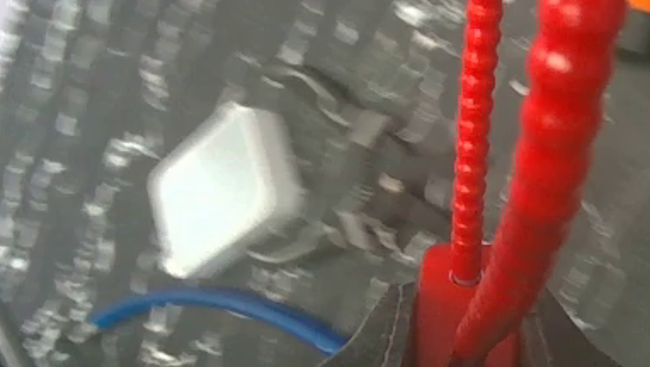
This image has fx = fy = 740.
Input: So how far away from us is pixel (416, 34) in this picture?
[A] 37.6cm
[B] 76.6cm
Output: A
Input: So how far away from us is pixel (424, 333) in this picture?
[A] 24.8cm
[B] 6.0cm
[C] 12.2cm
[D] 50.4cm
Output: C
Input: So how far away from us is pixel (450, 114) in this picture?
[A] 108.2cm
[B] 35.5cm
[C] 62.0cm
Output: B
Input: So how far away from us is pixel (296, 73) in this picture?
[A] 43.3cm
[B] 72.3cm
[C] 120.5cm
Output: A
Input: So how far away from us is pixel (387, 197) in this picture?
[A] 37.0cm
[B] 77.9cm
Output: A
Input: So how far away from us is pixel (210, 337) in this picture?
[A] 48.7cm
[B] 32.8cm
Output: A
